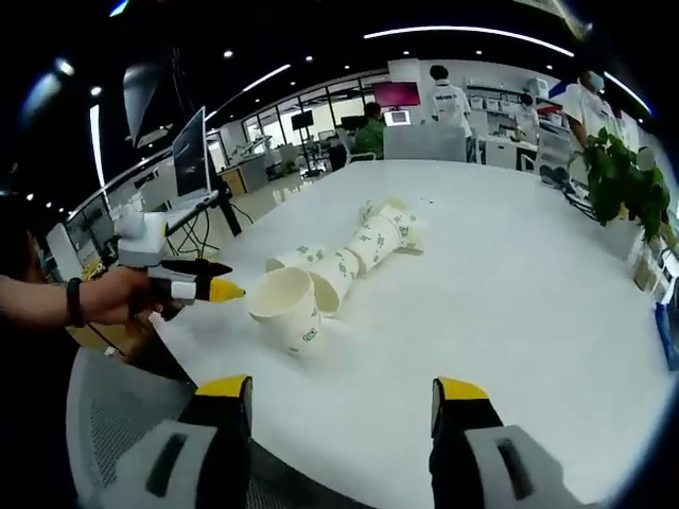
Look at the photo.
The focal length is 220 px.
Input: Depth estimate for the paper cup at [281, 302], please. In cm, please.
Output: 24.4 cm.
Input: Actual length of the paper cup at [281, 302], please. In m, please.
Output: 0.102 m.
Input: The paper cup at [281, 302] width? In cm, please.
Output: 6.4 cm, roughly.
